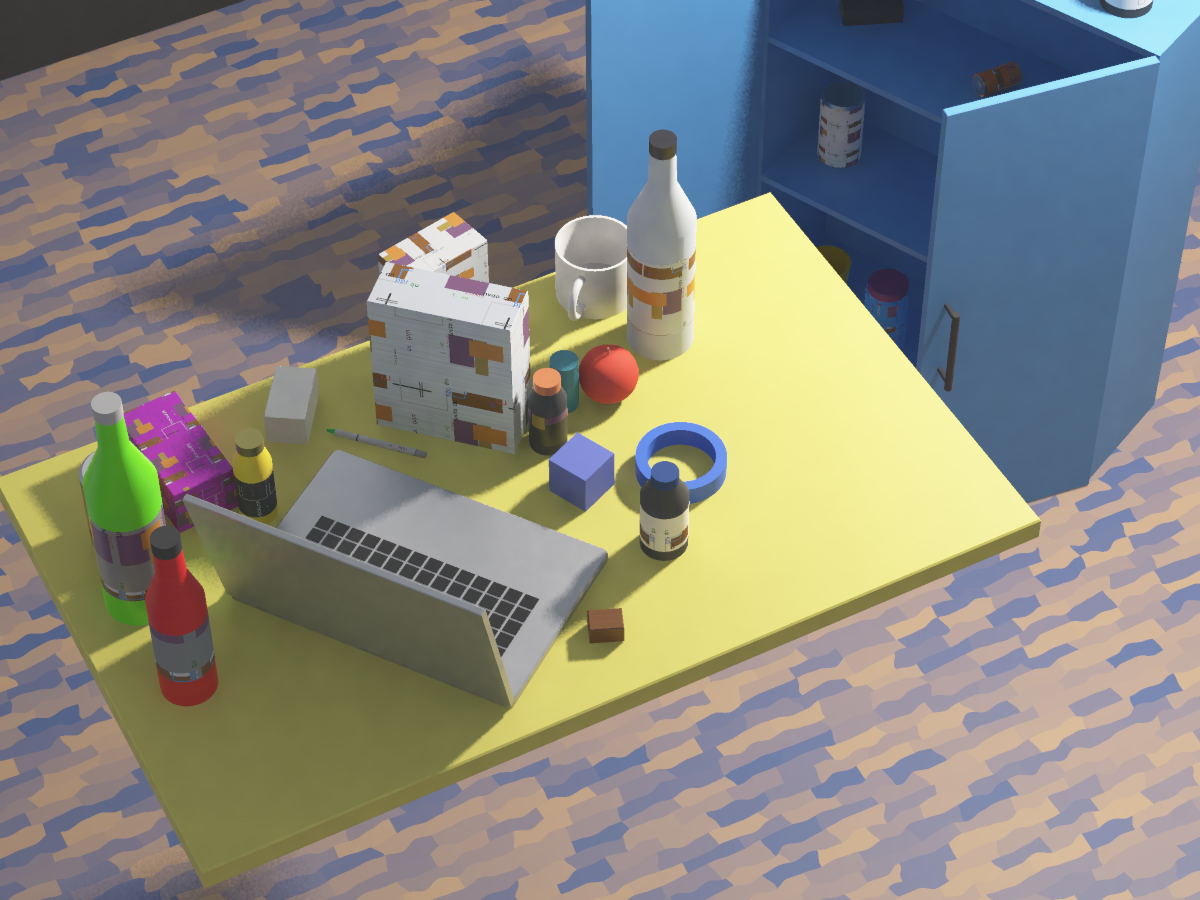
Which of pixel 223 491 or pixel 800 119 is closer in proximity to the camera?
pixel 223 491

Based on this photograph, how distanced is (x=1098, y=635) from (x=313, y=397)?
1.459 meters

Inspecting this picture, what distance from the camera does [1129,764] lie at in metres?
4.268

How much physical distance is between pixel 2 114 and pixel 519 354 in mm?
2111

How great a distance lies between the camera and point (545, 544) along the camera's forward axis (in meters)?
3.309

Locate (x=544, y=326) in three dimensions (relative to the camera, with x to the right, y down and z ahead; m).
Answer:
(-0.063, -0.141, 3.545)

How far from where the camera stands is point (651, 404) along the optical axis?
3462 millimetres

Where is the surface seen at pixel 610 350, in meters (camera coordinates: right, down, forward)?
(0.012, -0.110, 3.433)

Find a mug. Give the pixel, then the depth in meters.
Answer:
[591,267], 3.604 meters

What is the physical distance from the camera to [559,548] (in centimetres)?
330.5

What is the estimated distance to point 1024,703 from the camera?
4.340 meters

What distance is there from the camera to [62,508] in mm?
3362

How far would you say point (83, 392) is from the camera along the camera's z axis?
4.750 m

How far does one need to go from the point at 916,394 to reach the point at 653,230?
360mm

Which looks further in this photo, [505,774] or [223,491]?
[505,774]

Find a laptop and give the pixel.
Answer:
(417, 547)

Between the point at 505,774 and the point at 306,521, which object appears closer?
the point at 306,521

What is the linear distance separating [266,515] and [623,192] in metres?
1.304

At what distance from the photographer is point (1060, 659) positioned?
172.92 inches
